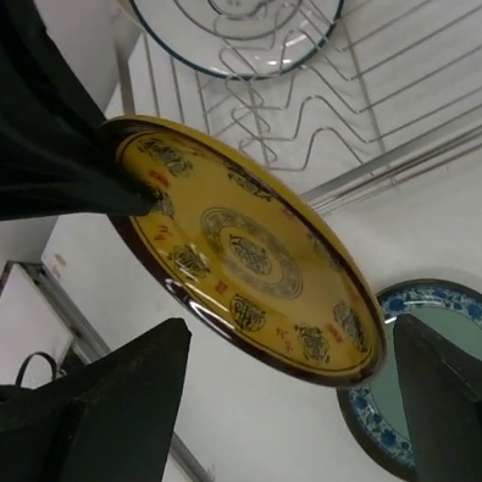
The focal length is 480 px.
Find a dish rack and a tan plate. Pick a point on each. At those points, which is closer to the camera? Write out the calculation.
Dish rack: pixel (442, 61), depth ≈ 38.3 cm
Tan plate: pixel (227, 241), depth ≈ 22.2 cm
Depths: 22.2 < 38.3
Answer: tan plate
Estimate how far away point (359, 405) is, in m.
0.39
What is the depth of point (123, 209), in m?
0.22
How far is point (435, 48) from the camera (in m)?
0.39
